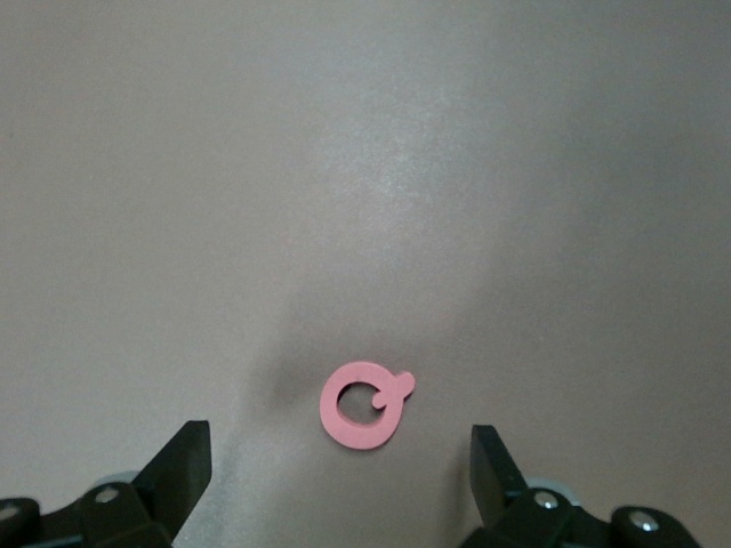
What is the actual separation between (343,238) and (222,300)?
5.6 centimetres

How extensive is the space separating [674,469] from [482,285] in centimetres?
9.9

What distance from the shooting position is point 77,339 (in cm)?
18.3

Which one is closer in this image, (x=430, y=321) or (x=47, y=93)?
(x=430, y=321)

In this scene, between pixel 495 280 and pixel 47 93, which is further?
pixel 47 93

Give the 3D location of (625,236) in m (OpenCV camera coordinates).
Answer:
(0.103, -0.017, 0.177)

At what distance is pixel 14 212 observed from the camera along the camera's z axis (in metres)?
0.19

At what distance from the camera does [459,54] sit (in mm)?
190

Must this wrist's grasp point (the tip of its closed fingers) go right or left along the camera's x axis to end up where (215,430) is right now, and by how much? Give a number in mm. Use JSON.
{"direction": "left", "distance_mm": 51}

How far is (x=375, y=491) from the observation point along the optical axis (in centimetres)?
16.9

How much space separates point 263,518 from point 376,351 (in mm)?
78

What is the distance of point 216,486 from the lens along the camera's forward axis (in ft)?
0.57

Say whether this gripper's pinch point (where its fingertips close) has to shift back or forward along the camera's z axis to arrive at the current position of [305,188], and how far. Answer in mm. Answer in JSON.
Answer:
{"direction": "forward", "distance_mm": 22}

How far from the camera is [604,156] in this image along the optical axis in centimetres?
18.1

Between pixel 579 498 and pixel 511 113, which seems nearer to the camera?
pixel 579 498

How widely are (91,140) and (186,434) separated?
14.0cm

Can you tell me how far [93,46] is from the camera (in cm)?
20.0

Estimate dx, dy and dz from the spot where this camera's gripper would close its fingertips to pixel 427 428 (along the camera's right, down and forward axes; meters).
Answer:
(0.033, -0.004, 0.007)

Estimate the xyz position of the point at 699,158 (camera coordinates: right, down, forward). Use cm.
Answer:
(13.5, -4.9, 17.9)

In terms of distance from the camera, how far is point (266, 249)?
0.18 m

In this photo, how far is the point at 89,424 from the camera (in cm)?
17.9

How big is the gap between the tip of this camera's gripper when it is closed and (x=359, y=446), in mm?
7

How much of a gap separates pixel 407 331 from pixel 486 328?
0.102 ft

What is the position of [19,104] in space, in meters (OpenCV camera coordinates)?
(-0.157, -0.079, 0.198)
